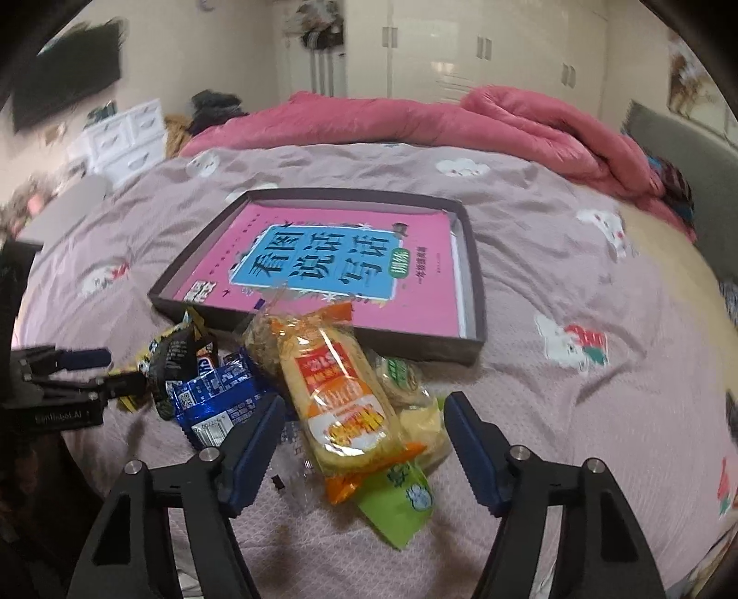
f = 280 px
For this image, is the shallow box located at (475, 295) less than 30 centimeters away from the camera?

Yes

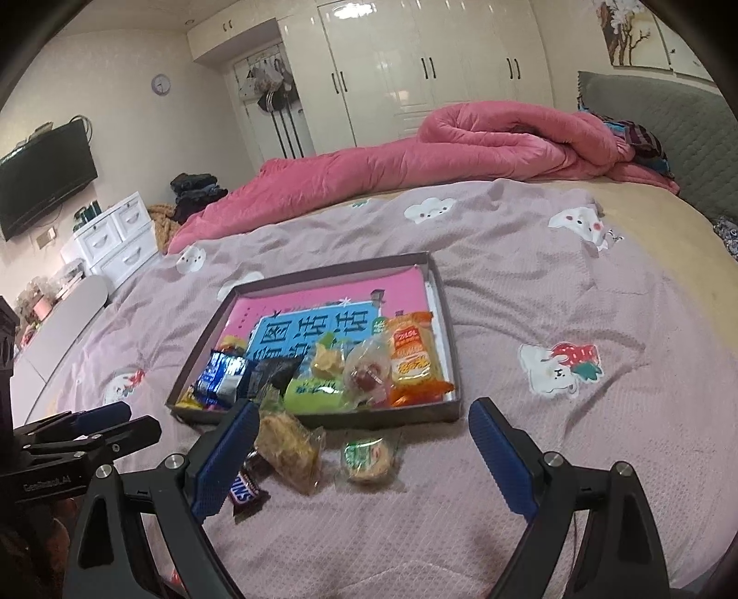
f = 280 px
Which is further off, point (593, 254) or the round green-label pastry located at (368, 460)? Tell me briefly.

Point (593, 254), it's more distant.

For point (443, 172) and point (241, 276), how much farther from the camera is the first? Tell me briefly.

Estimated 18.0 centimeters.

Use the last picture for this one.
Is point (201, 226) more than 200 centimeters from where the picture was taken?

No

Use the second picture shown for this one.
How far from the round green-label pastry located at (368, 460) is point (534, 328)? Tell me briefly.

I'd say 21.6 centimeters.

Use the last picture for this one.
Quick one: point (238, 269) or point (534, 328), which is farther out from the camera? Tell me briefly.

Probably point (238, 269).

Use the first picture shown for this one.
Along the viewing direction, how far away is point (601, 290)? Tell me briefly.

24.6 centimeters, roughly.

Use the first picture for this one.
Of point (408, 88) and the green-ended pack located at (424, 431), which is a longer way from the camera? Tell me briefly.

The farther one is point (408, 88).

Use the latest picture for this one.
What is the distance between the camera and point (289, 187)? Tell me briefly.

Depth: 73.7 centimeters.

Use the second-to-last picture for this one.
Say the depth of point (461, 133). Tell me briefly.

I'd estimate 59.3 centimeters.

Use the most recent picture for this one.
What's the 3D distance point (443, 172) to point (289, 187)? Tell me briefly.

I'd say 43.6 centimeters.

